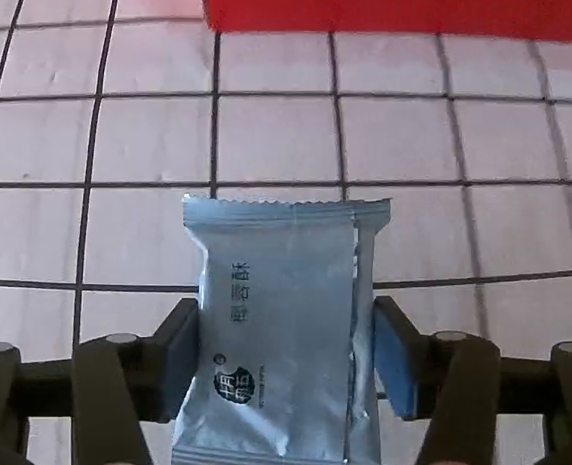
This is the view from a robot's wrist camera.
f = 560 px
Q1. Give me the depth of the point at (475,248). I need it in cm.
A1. 19.8 cm

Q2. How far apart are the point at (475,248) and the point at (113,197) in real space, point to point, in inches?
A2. 5.2 in

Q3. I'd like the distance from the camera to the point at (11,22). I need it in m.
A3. 0.217 m

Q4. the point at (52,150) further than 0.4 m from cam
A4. nope

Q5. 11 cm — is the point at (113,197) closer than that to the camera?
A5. nope

